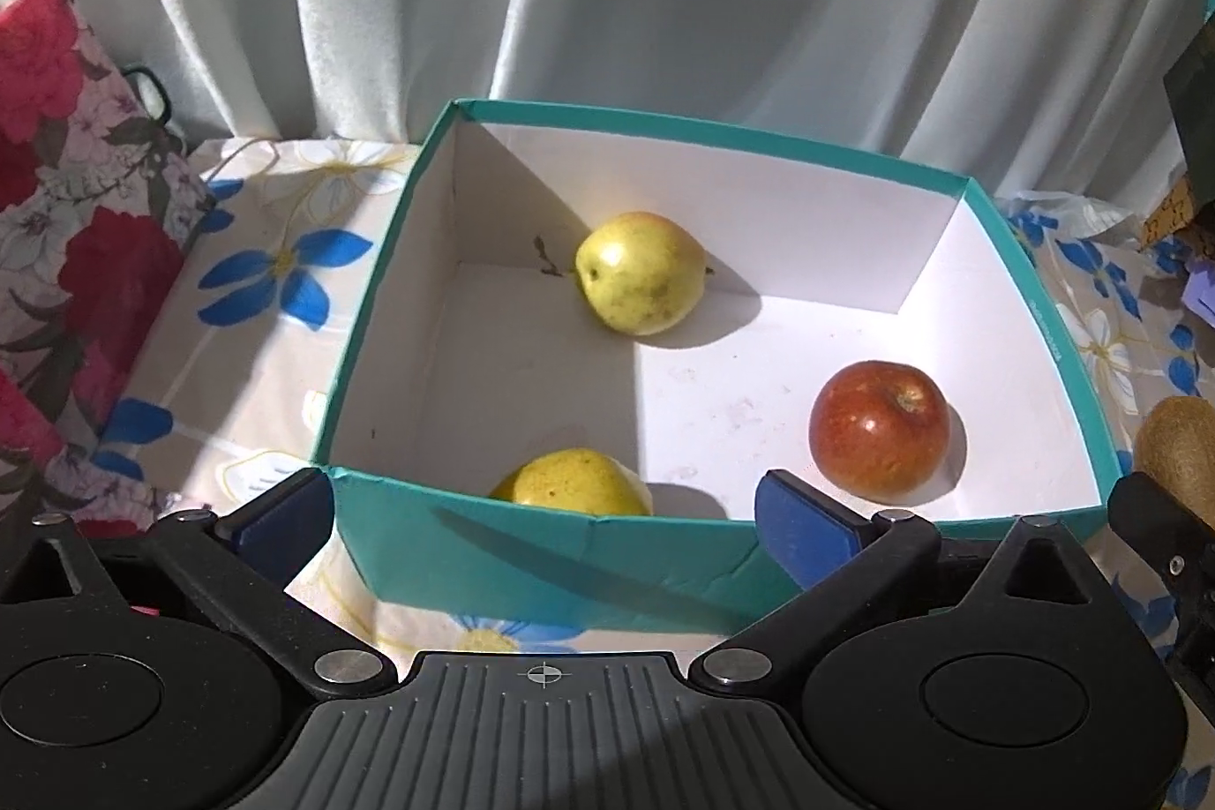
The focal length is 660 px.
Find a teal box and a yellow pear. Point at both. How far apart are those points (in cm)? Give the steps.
Teal box: at (478, 363), depth ≈ 33.3 cm
Yellow pear: at (640, 268), depth ≈ 31.5 cm
Gap across the image ≈ 9.2 cm
Depth gap = 33.3 - 31.5 = 1.8 cm
Distance = √(gap across the image² + depth gap²) = √(9.2² + 1.8²) = 9.4 cm
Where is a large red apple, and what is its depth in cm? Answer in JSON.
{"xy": [881, 419], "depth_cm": 25.8}
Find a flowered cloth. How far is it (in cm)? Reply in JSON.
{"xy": [18, 216], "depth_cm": 25.2}
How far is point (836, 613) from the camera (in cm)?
6.8
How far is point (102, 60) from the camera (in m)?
0.304
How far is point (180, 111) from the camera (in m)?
0.455
